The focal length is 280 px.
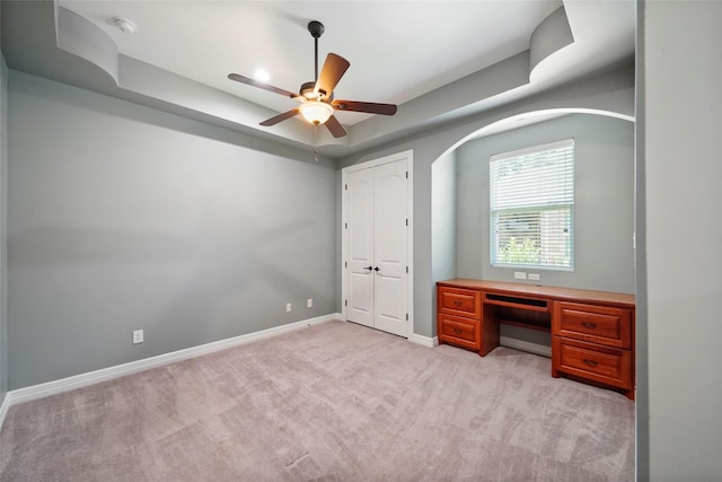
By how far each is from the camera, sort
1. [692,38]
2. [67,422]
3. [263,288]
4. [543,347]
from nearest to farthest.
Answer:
[692,38] → [67,422] → [543,347] → [263,288]

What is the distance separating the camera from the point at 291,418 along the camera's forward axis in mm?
2061

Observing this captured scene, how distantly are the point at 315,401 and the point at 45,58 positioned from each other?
3417 mm

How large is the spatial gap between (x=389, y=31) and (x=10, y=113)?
3.17 meters

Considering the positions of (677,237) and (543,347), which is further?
(543,347)

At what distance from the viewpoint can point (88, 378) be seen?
253 cm

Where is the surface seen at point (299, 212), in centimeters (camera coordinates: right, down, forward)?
(-95, -43, 424)

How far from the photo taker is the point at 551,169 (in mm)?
3215

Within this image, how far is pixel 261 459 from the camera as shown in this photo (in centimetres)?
168

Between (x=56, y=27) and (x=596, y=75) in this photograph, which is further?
(x=596, y=75)

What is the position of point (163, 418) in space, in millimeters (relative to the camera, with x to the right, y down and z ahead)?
(-1489, 1332, 2072)

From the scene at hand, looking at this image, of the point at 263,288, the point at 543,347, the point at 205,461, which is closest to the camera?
the point at 205,461

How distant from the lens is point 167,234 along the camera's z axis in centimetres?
301

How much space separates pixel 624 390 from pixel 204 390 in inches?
142

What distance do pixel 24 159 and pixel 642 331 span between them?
3919 millimetres

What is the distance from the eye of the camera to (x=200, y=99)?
9.84 feet

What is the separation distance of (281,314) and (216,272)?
1100 mm

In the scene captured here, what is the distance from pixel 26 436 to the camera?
187cm

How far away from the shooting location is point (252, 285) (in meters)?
3.68

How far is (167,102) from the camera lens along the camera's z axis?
2.79 meters

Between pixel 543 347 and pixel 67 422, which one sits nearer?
pixel 67 422

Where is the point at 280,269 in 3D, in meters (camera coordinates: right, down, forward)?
(-1.16, 0.41, 3.98)

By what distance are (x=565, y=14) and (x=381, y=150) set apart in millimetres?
2448
